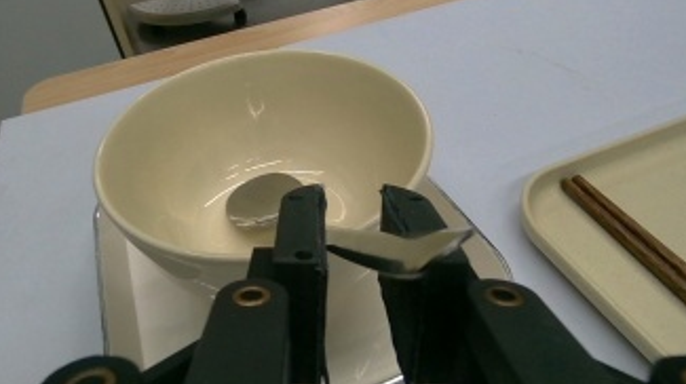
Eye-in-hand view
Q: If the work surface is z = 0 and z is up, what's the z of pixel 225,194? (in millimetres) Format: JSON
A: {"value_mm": 17}
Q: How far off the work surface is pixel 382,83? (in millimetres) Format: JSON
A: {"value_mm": 65}
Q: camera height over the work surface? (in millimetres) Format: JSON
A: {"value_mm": 166}
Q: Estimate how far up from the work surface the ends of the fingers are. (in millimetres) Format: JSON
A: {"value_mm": 80}
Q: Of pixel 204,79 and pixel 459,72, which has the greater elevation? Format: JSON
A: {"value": "pixel 204,79"}
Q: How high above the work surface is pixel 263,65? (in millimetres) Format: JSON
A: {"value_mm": 63}
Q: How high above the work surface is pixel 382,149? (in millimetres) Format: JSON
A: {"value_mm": 42}
